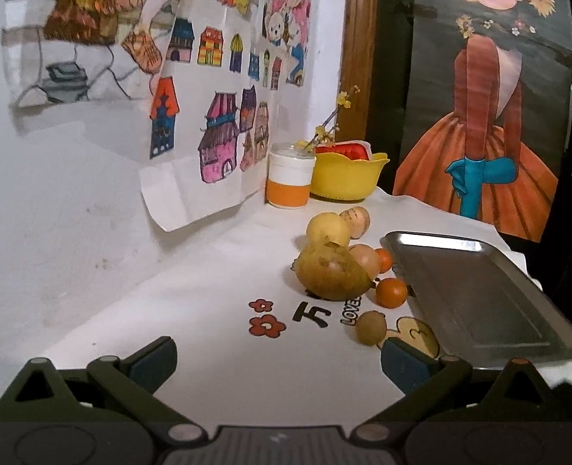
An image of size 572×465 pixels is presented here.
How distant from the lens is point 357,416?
0.177 m

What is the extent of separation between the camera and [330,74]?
0.733 m

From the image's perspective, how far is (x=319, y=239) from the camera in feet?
1.212

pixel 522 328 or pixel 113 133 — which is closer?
pixel 113 133

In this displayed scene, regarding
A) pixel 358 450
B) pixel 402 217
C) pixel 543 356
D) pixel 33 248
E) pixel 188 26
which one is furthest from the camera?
pixel 402 217

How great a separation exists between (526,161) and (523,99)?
0.208 metres

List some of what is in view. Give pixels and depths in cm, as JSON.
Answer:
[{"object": "white-and-orange cup", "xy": [290, 181], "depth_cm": 55.0}, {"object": "large brownish-green mango", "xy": [332, 276], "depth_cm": 28.7}, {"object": "small brown kiwi-like fruit", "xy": [371, 327], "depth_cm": 24.2}, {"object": "yellow round fruit", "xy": [328, 229], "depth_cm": 37.0}, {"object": "empty metal tray", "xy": [479, 299], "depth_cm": 33.0}, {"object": "yellow bowl", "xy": [350, 176], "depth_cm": 59.9}]

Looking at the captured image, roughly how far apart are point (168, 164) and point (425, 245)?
38.6cm

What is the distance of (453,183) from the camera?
3.037ft

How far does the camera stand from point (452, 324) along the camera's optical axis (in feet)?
0.927

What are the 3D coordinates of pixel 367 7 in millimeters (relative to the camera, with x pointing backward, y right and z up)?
(-636, 204, 565)

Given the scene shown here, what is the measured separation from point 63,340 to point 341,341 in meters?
0.226

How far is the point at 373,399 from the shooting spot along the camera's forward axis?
192mm

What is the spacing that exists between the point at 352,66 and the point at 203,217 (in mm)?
570

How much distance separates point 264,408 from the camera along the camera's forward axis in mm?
178

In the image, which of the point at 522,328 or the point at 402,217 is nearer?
the point at 522,328

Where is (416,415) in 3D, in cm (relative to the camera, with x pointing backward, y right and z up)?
(-6.2, 3.1, -4.2)

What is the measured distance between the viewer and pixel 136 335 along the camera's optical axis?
22.1 cm
